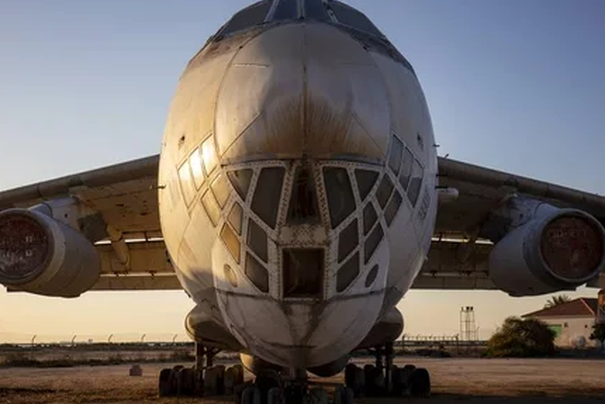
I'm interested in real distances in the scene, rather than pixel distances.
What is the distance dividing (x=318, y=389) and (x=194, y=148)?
2752mm

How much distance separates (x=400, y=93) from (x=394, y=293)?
2.03 metres

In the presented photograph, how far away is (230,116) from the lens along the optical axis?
6.06 m

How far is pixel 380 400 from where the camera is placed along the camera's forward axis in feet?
42.0

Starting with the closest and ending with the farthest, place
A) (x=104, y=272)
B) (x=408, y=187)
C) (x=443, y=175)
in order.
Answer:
(x=408, y=187), (x=443, y=175), (x=104, y=272)

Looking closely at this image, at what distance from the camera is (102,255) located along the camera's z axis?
1448 cm

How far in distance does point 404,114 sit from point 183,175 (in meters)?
2.13

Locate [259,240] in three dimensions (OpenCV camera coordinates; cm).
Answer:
(-35, 31, 596)

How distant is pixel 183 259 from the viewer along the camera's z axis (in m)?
7.49

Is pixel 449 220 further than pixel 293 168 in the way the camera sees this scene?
Yes

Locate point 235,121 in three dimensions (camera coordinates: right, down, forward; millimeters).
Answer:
(-541, -650, 5974)

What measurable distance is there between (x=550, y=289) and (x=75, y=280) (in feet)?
20.8

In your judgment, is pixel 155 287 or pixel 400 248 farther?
pixel 155 287

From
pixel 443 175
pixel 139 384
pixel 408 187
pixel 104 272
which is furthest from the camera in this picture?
pixel 139 384

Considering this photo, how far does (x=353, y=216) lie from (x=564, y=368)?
72.9ft

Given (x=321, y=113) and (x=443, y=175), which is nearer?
(x=321, y=113)

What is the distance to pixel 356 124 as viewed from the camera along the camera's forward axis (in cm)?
587

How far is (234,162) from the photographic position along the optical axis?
598 cm

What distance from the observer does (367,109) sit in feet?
19.7

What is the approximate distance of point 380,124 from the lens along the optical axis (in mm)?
6147

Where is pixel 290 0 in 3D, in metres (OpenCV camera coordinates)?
(-0.13, -2.12, 7.79)

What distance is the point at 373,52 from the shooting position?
23.2ft

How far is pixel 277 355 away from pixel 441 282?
33.4 feet
